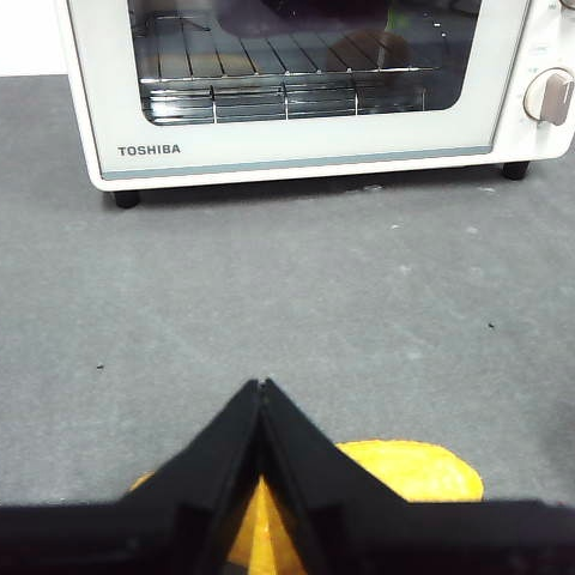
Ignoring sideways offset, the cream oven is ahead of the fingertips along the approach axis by 29.9 cm.
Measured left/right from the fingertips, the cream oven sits 7.4 cm to the right.
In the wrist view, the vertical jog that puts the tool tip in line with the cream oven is 7.0 cm up.
